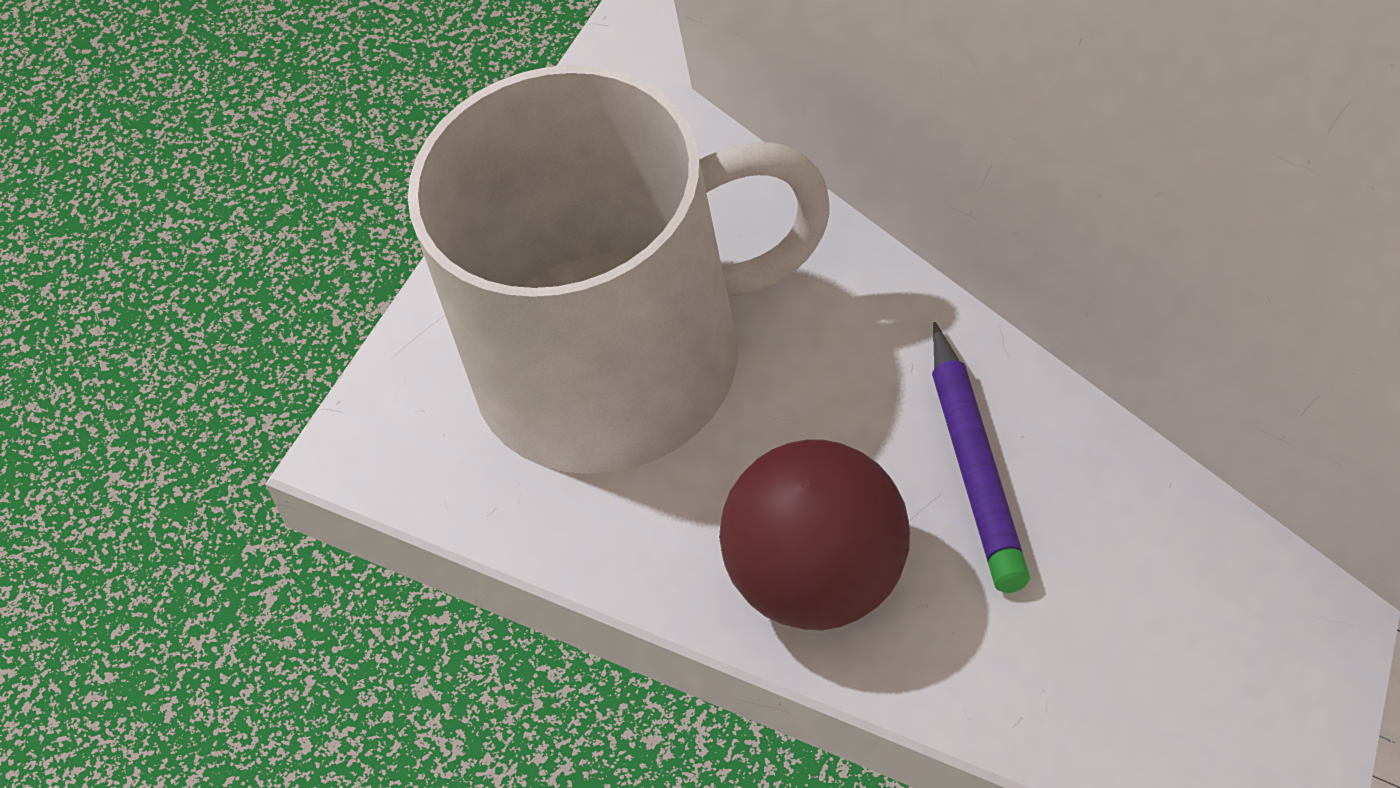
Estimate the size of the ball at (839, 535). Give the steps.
Physical size ≈ 5.4 cm
Edges: (719, 535), (909, 535)
Size in the image = 909 − 719 = 190 px
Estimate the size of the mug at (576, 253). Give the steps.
Physical size ≈ 12.1 cm
Edges: (416, 157), (737, 350)
Size in the image = √((737 − 416)² + (350 − 157)²) = 375 px
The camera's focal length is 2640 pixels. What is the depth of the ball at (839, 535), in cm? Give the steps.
Distance from the camera = focal length × physical size / size in the image = 2640 × 5.4 / 190 = 75.0 cm
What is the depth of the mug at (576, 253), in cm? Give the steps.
Distance from the camera = focal length × physical size / size in the image = 2640 × 12.1 / 375 = 85.2 cm
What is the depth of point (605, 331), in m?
0.766
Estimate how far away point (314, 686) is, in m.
1.596
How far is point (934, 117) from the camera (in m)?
0.784
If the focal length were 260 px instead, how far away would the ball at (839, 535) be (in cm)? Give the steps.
Distance from the camera = focal length × physical size / size in the image = 260 × 5.4 / 190 = 7.4 cm
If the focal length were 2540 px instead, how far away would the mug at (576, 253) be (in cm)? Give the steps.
Distance from the camera = focal length × physical size / size in the image = 2540 × 12.1 / 375 = 82.0 cm
